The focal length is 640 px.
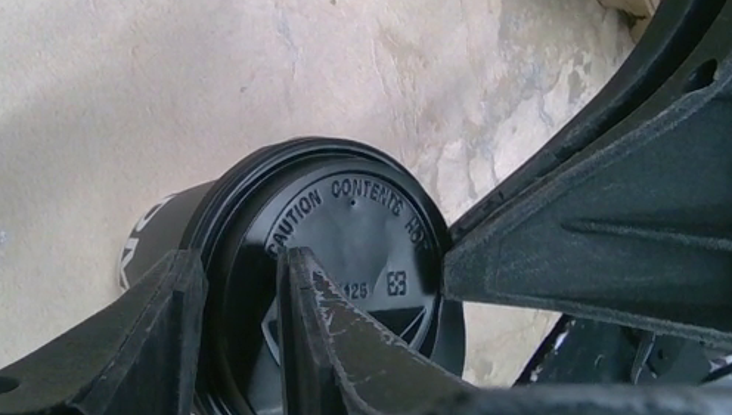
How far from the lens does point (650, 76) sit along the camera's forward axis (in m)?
0.17

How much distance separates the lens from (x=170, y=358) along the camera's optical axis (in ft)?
0.33

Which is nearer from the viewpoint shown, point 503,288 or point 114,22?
point 503,288

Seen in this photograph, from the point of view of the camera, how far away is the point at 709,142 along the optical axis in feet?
0.52

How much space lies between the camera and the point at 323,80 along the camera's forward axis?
0.991 feet

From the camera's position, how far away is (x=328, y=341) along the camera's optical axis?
0.298ft

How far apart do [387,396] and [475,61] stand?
1.031ft

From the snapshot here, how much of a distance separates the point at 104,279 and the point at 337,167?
0.416ft

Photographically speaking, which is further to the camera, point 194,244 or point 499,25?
point 499,25

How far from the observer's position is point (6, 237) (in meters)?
0.22

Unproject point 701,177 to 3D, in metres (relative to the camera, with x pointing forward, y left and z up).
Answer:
(0.162, -0.078, 0.007)

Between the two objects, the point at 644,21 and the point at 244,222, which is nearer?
the point at 244,222

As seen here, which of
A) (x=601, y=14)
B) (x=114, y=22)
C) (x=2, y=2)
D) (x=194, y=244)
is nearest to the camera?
(x=194, y=244)

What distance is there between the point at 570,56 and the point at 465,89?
0.10 metres

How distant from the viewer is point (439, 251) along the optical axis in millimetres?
188

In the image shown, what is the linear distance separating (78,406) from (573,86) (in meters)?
0.40

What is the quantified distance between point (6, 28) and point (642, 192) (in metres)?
0.22

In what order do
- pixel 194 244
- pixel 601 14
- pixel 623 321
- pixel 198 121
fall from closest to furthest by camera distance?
1. pixel 194 244
2. pixel 623 321
3. pixel 198 121
4. pixel 601 14

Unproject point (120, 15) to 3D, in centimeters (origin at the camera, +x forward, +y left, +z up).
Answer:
(24.2, 10.0, 7.8)

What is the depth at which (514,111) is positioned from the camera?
0.38 metres

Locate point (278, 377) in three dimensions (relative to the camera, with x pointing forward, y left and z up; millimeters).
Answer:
(155, 22, -41)

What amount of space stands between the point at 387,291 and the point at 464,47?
0.22 m

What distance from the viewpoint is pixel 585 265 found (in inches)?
6.73
